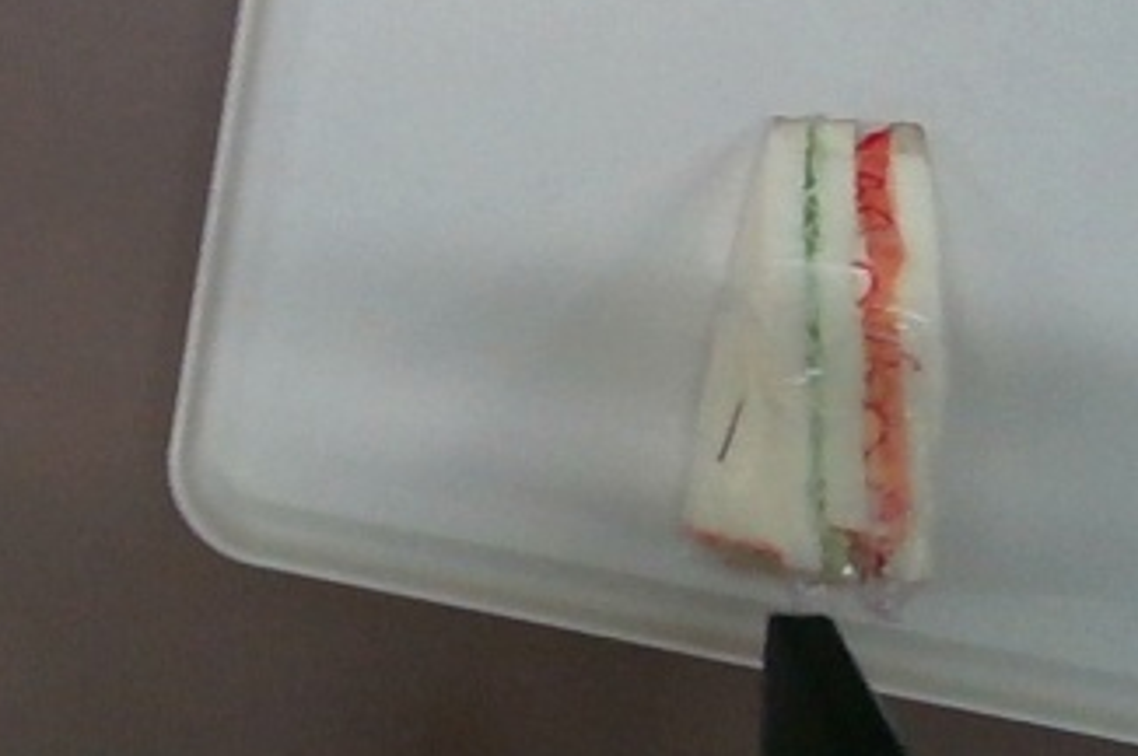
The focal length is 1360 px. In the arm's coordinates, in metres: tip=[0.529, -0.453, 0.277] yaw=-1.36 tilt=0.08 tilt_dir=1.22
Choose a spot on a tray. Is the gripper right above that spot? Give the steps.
Tray: at (439, 33)
Where the gripper would land: (494, 251)
Offset right in the picture ≈ -0.016 m
Offset up in the picture ≈ 0.070 m
Picture right, in the arm's axes = (cos(yaw), sin(yaw)) = (cos(-1.36), sin(-1.36)) = (0.209, -0.978)
Picture up, in the arm's axes = (-sin(yaw), cos(yaw)) = (0.978, 0.209)
Move = offset right × picture right + offset up × picture up = -0.016 × (0.209, -0.978) + 0.070 × (0.978, 0.209) = (0.065, 0.030) m
Goal = tip + move = (0.529, -0.453) + (0.065, 0.030) = (0.594, -0.423) m
Distance to move = √(0.065² + 0.030²) = 0.072 m
Lined up (within 0.02 m)? 0.072 ≥ 0.02, so no
